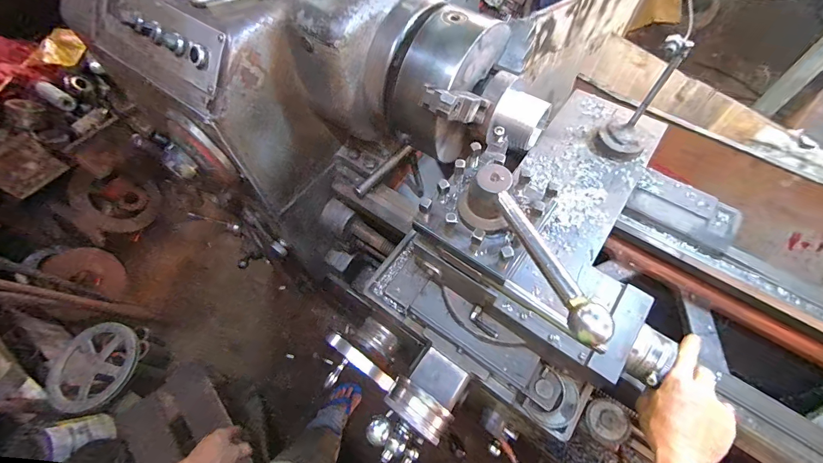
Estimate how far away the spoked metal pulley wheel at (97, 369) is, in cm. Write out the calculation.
Edges: (127, 326), (58, 411)
Physical span ≈ 30.1 cm
Apparent span = √((127 - 58)² + (411 - 326)²) = 109 px
Focal length ≈ 350 px
Distance = focal length · physical span / apparent span = 350 · 30.1 / 109 = 96.7 cm
